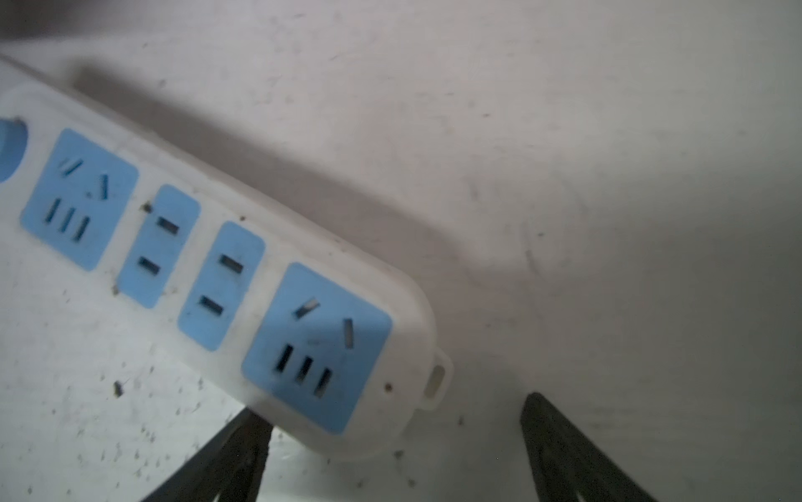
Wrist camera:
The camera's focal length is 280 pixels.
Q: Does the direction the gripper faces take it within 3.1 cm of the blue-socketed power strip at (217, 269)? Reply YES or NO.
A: NO
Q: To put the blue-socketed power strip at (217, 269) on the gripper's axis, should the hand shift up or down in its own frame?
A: up
